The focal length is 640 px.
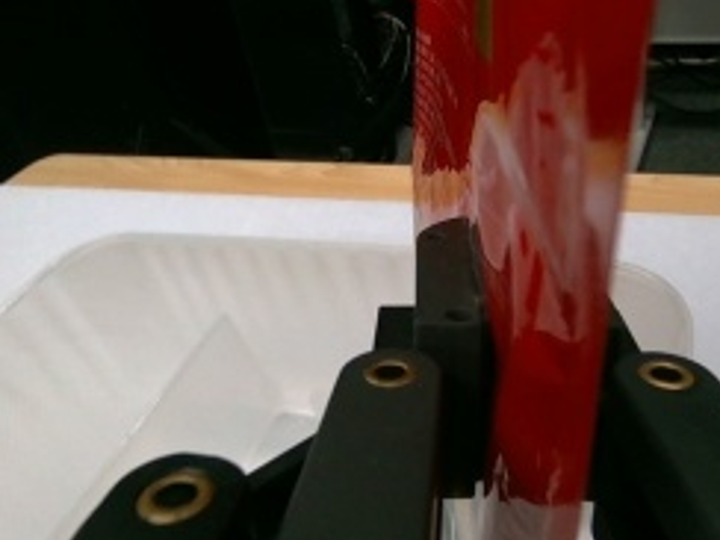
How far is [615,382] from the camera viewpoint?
7.1 cm

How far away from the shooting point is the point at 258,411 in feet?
0.92

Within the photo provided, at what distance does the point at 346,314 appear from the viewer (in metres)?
0.25

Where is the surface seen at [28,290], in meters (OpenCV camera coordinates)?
(-0.124, 0.007, 0.258)

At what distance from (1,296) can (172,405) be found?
25.7cm

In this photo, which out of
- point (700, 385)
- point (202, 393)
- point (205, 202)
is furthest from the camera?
point (205, 202)

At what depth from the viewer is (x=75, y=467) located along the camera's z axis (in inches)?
10.60

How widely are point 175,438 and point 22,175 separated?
0.46 metres

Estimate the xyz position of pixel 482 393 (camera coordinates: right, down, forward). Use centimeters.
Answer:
(1.6, 1.6, 8.2)

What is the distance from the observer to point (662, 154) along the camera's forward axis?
5.198 ft

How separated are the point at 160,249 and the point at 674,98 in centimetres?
186.3

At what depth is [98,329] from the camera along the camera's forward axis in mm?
278

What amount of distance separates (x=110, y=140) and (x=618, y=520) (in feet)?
5.22

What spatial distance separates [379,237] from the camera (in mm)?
378

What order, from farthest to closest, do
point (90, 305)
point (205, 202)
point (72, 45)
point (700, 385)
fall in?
1. point (72, 45)
2. point (205, 202)
3. point (90, 305)
4. point (700, 385)

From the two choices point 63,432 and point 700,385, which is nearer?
point 700,385

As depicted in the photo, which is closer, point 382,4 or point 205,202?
point 205,202

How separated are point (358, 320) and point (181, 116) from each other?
1.44 meters

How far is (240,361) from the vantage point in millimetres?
269

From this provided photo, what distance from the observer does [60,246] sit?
1.528ft

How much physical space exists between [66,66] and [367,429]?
5.081 feet

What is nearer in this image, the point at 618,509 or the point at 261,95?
the point at 618,509

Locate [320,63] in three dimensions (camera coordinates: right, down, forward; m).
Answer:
(-0.090, -0.496, 1.545)
